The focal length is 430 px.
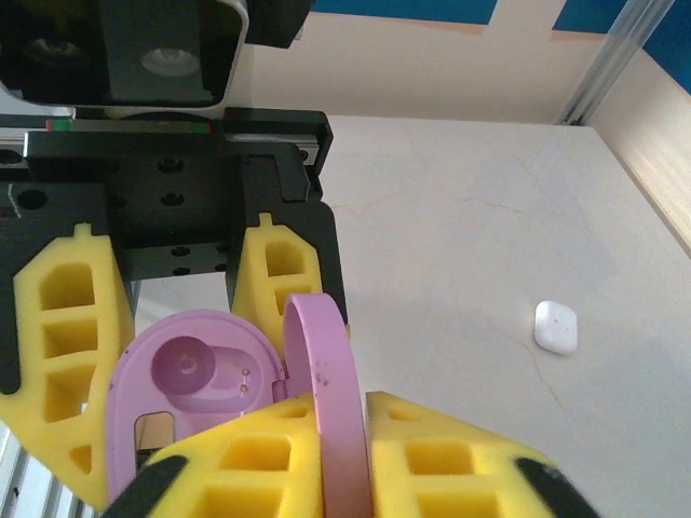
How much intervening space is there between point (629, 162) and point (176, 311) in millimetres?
717

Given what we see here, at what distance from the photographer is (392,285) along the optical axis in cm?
48.4

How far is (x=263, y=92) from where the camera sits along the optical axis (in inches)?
26.51

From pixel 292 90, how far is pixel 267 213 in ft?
2.028

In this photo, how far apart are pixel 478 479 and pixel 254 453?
36 mm

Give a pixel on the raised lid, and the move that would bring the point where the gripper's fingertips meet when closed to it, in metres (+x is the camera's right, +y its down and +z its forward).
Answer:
(322, 357), offset (-0.005, -0.016, -0.019)

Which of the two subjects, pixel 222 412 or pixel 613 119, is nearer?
pixel 222 412

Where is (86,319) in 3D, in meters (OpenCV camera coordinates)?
(-0.058, 0.014, 0.096)

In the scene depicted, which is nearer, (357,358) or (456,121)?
(357,358)

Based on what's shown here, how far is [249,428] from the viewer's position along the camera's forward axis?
72mm

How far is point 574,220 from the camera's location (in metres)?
0.591

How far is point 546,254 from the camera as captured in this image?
54.5 centimetres

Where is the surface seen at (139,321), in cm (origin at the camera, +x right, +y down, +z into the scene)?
(-20.2, 6.2, 41.9)

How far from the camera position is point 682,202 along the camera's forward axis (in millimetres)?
602

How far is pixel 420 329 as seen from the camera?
0.455 m

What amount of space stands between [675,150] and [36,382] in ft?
2.558

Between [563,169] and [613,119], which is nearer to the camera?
[563,169]

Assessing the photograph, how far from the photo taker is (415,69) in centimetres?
67.8
